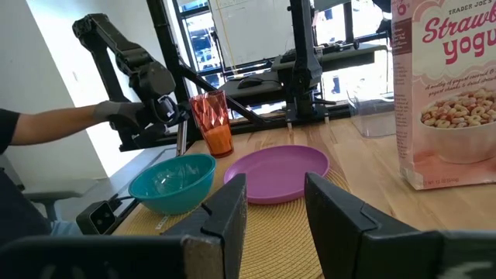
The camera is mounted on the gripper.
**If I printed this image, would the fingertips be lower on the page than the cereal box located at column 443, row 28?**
Yes.

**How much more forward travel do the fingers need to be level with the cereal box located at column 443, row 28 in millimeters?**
216mm along the approach axis.

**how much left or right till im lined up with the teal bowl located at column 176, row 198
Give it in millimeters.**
That's 128mm to the left.

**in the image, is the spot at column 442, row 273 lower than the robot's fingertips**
Yes.

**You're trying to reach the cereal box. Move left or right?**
Confirmed: right.

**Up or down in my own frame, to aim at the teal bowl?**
Down, in the camera frame.

